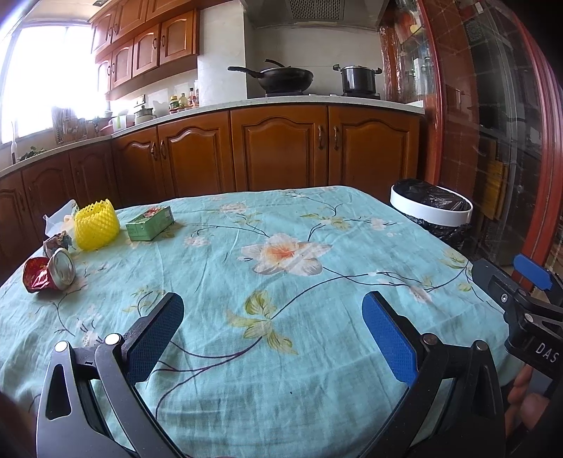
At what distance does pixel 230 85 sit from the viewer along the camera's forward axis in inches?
43.88

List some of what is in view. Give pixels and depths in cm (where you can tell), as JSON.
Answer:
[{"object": "white bin", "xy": [432, 212], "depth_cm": 31.1}, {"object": "small crumpled wrapper", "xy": [56, 242]}, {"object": "wok", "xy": [282, 78], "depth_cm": 95.5}, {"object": "pot", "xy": [356, 78], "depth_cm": 90.3}, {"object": "green carton", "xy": [151, 223], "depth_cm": 31.9}, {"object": "crushed red can", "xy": [47, 273]}]

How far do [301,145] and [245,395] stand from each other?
0.978m

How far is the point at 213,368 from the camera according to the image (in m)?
0.129

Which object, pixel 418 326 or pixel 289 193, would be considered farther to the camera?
pixel 289 193

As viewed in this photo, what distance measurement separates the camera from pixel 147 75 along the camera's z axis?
1.174 meters

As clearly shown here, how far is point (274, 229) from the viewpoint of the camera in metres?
0.335

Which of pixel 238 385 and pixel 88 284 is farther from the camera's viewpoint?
pixel 88 284

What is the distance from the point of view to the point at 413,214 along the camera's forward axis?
1.134ft

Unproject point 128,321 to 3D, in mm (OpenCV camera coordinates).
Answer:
(-135, 86, 161)

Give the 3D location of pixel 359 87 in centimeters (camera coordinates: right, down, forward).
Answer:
(48.1, -78.2, 92.5)

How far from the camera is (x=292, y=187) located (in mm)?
1035

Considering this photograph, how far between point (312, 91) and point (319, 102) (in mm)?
593

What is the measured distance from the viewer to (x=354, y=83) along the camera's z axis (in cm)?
92.4

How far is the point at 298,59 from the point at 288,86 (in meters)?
0.461

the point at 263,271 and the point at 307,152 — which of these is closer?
the point at 263,271

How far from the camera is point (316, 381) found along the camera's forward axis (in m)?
0.116

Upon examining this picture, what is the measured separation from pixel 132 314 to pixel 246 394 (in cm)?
13.6
